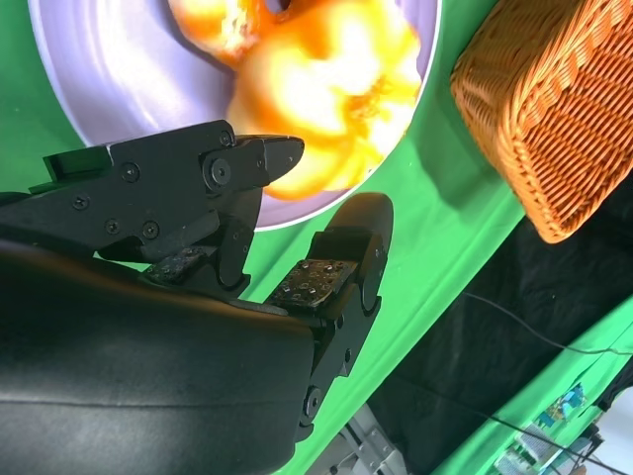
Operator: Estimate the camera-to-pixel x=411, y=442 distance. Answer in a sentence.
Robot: It's 750 millimetres away.
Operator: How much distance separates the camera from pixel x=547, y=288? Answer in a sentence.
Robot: It's 728 millimetres away.
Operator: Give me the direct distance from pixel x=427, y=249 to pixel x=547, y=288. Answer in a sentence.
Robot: They're about 510 millimetres apart.
